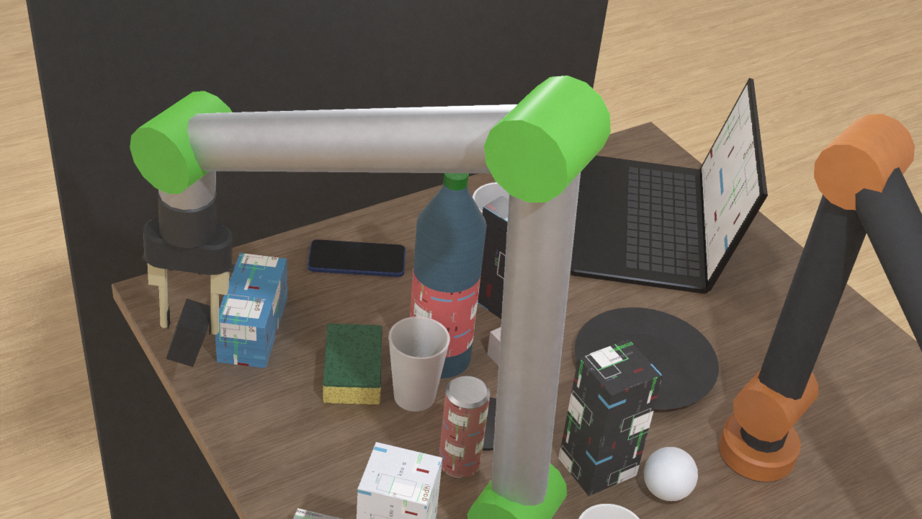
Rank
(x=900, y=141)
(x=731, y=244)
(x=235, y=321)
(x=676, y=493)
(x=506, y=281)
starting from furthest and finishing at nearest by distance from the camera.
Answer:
(x=731, y=244)
(x=235, y=321)
(x=676, y=493)
(x=900, y=141)
(x=506, y=281)

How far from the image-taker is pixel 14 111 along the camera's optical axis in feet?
11.960

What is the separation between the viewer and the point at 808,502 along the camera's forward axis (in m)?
1.543

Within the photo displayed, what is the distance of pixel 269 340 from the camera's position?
1.642 metres

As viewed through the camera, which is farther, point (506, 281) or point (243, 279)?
point (243, 279)

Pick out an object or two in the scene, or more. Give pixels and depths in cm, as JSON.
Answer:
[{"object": "phone", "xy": [356, 258], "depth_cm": 182.1}, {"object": "block", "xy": [189, 333], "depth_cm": 149.8}]

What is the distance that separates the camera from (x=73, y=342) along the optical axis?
2.937 m

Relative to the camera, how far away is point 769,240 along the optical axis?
1.948 metres

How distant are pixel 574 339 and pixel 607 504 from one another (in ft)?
1.188

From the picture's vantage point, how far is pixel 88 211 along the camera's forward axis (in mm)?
1878

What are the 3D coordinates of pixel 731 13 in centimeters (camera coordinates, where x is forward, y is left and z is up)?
(447.5, -98.6, 89.7)

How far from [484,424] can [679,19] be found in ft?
10.524

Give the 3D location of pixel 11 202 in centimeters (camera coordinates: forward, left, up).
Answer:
(331.8, 121.6, 15.3)

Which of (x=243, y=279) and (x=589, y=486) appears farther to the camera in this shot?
(x=243, y=279)

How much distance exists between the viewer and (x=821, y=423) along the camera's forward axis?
1.649m

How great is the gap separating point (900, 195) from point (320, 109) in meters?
1.027

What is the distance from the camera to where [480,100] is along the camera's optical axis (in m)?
2.187

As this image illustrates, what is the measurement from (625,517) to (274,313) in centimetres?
55.3
